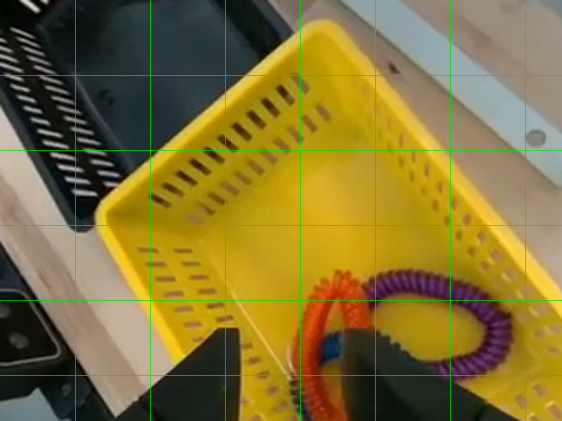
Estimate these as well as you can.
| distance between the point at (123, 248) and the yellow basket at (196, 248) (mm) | 51 |
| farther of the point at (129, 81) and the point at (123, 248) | point at (129, 81) |
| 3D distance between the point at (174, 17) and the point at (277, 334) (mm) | 161 |
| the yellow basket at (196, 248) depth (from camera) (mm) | 266 |
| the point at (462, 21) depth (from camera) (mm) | 253 |
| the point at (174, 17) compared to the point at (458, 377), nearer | point at (458, 377) |
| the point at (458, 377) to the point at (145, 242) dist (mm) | 130 |
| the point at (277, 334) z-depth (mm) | 253 |
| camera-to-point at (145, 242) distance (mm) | 234 |
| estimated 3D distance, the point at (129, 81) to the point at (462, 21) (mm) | 155 |
